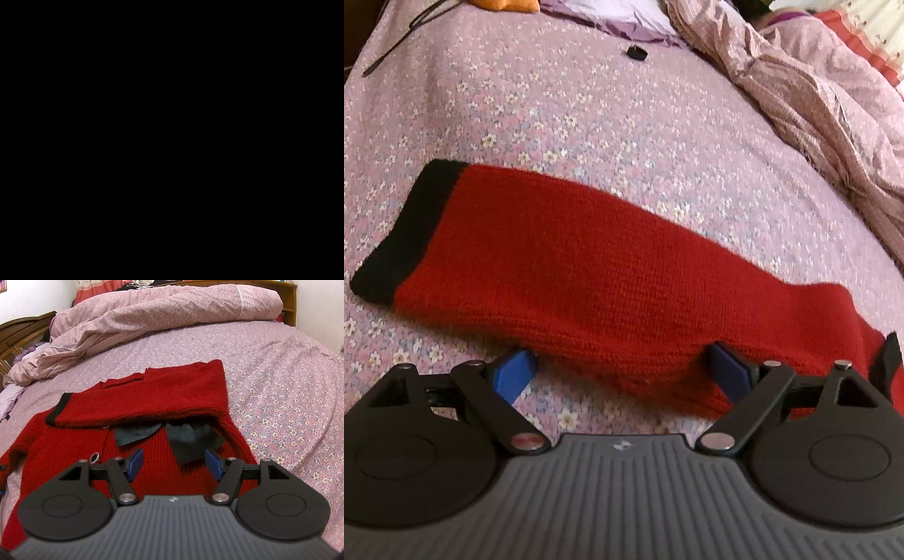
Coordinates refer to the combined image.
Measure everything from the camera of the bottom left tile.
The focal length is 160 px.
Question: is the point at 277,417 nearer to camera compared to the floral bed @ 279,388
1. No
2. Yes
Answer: 2

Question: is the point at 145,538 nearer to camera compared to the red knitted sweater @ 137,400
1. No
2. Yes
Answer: 2

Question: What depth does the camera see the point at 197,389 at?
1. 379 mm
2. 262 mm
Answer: 2

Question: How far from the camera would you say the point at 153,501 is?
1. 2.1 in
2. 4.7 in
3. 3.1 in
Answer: 1

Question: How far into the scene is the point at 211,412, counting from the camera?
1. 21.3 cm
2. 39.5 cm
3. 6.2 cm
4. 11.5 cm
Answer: 1

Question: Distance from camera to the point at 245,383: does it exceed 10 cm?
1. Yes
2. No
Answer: 1

